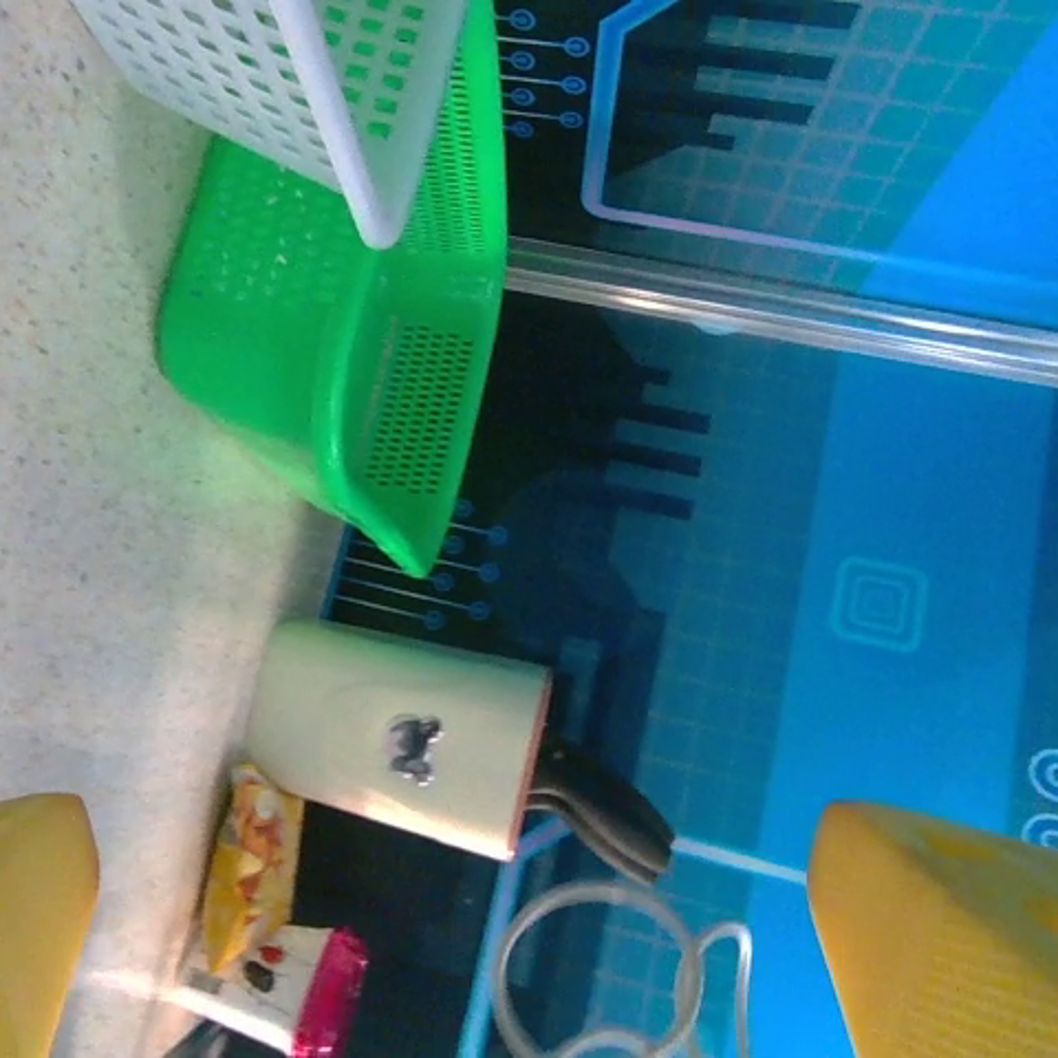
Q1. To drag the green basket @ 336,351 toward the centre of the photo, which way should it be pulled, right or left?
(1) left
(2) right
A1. 2

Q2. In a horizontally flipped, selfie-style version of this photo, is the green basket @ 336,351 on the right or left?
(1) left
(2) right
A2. 2

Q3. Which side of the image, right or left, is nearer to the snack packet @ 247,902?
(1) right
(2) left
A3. 2

